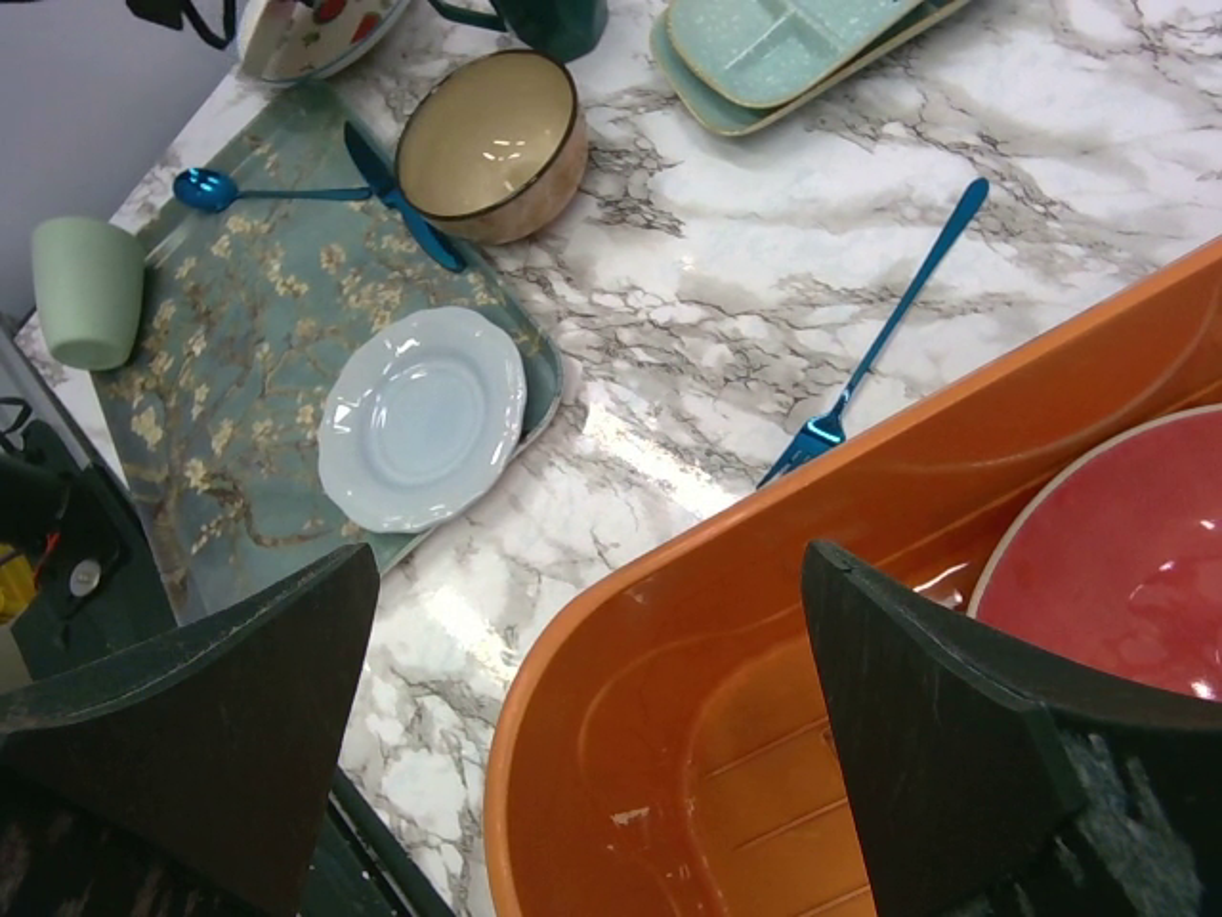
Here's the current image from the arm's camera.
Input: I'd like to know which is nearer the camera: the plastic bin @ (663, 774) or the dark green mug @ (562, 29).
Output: plastic bin
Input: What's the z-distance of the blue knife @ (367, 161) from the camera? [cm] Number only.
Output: 59.0
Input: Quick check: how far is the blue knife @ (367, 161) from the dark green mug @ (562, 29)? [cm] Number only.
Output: 18.5
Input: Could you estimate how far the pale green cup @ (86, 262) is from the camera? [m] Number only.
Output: 0.592
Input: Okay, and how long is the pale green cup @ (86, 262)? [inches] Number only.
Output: 4.8
